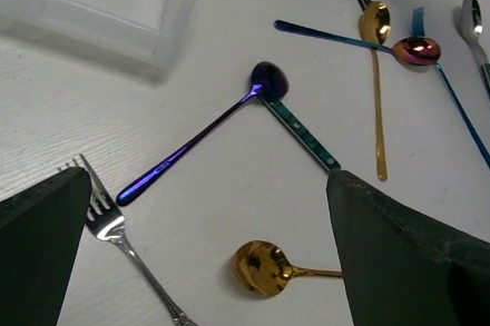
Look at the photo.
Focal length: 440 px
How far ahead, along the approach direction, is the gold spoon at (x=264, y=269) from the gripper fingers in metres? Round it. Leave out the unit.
0.05

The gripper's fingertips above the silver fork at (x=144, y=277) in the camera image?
yes

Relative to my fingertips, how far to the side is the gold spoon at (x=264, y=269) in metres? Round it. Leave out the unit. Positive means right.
0.04

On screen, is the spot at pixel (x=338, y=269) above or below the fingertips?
below

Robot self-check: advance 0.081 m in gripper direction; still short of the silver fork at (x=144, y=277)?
no

